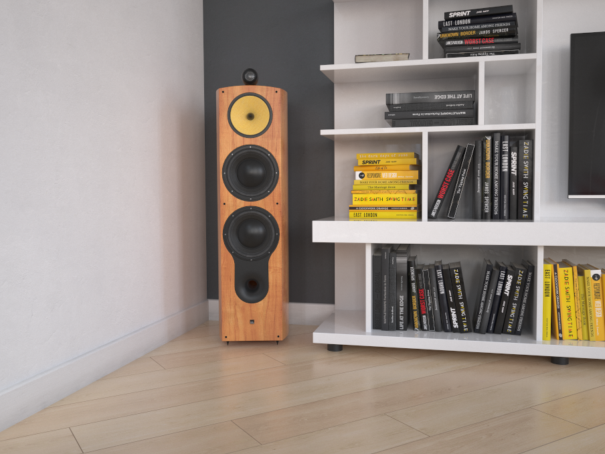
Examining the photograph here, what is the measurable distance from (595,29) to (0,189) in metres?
2.22

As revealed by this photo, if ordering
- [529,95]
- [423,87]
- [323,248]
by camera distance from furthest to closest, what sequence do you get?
[323,248], [423,87], [529,95]

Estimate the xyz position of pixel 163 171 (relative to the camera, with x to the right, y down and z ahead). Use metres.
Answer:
(-0.56, -0.23, 2.40)

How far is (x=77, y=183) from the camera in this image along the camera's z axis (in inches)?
72.5

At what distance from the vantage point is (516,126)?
7.08 ft

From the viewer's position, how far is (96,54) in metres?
1.93

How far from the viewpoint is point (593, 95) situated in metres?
2.25

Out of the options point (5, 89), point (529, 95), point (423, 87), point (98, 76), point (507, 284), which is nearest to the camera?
point (5, 89)

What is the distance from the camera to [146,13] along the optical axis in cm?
225

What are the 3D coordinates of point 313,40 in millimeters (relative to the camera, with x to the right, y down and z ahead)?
(49, -832, 2643)

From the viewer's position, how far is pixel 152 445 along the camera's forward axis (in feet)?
4.70

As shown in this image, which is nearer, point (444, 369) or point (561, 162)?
point (444, 369)

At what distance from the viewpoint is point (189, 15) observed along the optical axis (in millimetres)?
2612

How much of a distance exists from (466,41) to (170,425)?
66.6 inches

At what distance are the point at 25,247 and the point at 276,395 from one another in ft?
2.71

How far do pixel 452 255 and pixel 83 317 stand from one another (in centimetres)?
149

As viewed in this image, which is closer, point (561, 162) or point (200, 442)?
point (200, 442)

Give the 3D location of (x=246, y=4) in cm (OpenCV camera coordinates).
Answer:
(-26, -102, 271)

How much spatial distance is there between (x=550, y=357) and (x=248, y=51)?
5.94ft

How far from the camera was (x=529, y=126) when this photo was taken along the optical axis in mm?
2150

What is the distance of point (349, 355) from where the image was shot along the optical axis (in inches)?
86.6

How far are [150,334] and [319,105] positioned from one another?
1.22 metres

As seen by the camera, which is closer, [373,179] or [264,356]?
[264,356]
